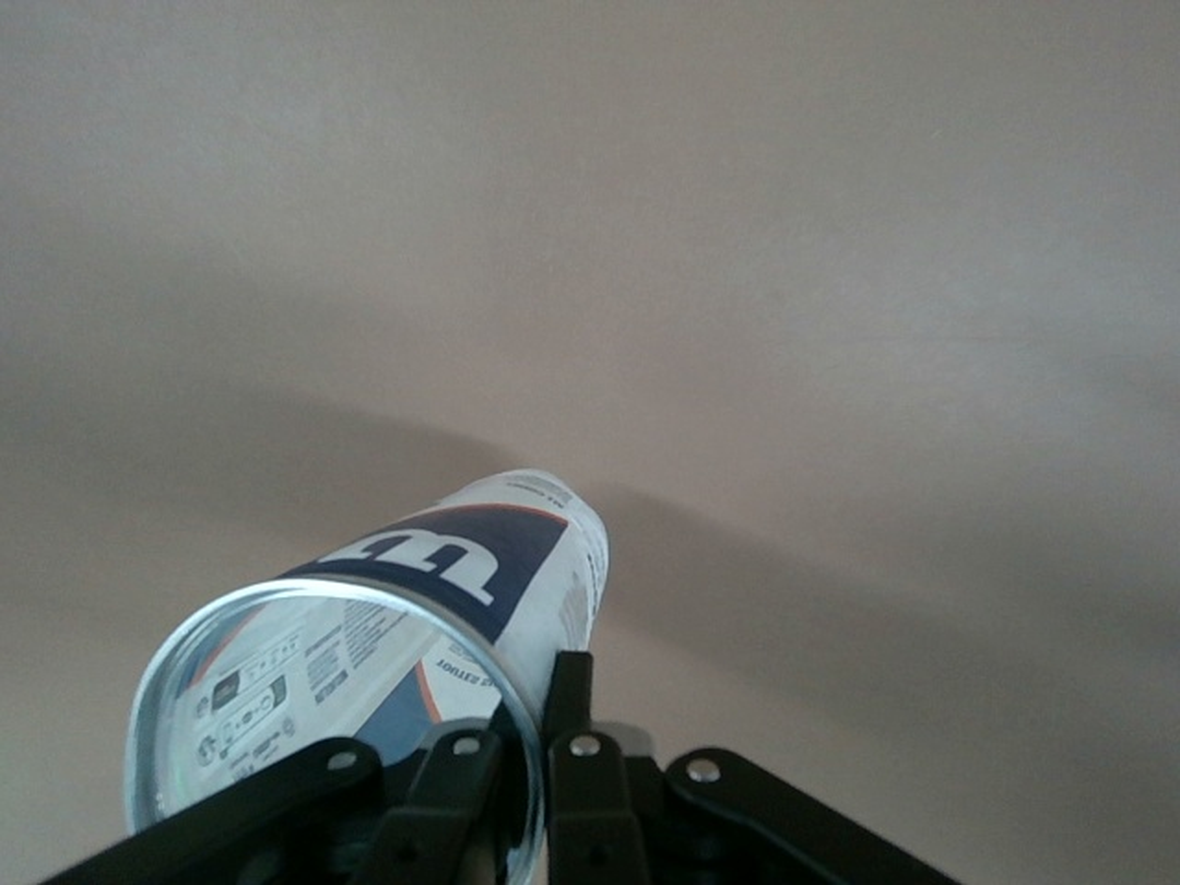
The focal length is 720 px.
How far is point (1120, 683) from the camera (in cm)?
40.5
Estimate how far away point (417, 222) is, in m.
0.373
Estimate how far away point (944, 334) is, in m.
0.373
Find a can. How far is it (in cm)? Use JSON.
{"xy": [391, 644], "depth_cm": 22.1}
